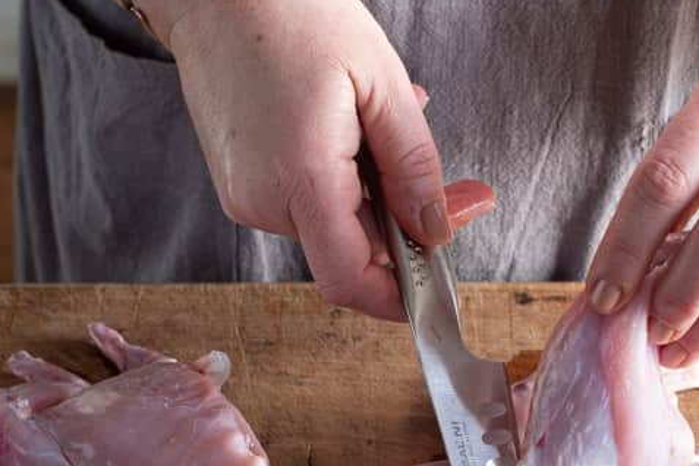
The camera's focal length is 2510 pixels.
**Question:** Report the depth value at the knife handle at (x=413, y=261). I need it in metres.
**Answer:** 0.993 m

**Question:** What distance is the chef's knife at (x=469, y=421) from the camera at (metres)?
**Answer:** 1.006 m

**Question:** Does pixel (x=90, y=32) fall at a range of less than 0.9 m from the camera? Write 1 for yes and 0 for no.
**Answer:** 0

**Question:** pixel (x=542, y=428) further than 0.5 m from cam
Write 1 for yes and 0 for no.
**Answer:** 1

**Question:** what depth is pixel (x=394, y=443) at
I need it in metres.
**Answer:** 1.071 m

**Question:** How far is the chef's knife at (x=469, y=421) located from the knife handle at (x=413, y=261) (metres)?
**Answer:** 0.069 m

